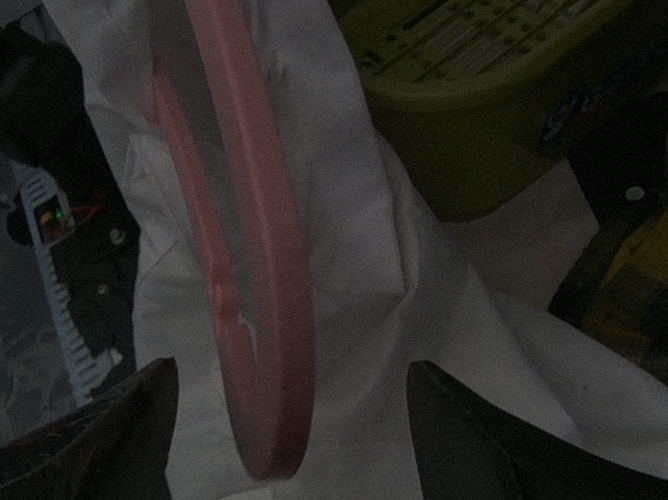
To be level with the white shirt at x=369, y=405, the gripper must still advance 6.0 cm.
